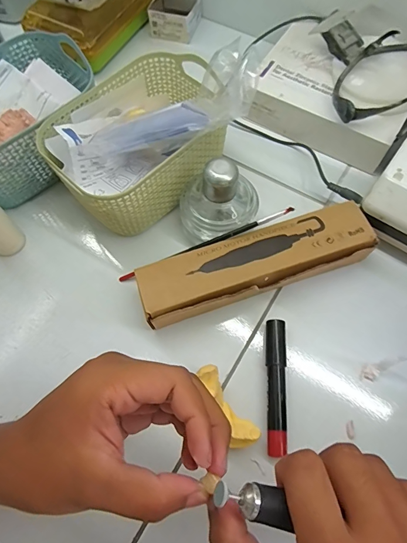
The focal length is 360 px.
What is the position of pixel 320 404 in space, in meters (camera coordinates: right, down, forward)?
(0.099, 0.112, 0.305)

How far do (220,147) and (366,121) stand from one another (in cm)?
14.4

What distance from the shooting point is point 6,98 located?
14.96 inches

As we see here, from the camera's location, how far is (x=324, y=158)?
15.82 inches

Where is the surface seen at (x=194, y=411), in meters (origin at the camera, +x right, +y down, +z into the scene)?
(-0.005, 0.071, 0.184)

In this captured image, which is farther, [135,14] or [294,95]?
[135,14]

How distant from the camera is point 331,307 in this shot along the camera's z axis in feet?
1.10

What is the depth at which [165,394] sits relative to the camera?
0.19 metres

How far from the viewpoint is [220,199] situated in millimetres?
323

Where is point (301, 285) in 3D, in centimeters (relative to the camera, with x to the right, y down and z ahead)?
(9.3, 1.4, 34.4)

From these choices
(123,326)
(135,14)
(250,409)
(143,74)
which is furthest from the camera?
(135,14)

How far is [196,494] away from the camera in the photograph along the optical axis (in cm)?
18.5

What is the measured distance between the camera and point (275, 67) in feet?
1.31

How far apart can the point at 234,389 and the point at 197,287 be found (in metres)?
0.09

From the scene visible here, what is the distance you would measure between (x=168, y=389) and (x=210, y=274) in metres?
0.14

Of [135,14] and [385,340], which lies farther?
[135,14]

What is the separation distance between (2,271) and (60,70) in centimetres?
23.2

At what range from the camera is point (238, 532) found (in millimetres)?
181

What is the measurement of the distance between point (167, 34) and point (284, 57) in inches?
6.97

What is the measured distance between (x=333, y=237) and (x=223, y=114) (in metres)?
0.14

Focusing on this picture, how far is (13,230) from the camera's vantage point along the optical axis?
1.132ft

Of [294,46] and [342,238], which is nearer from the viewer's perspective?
[342,238]

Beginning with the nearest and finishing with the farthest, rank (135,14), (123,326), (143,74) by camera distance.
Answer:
(123,326) → (143,74) → (135,14)
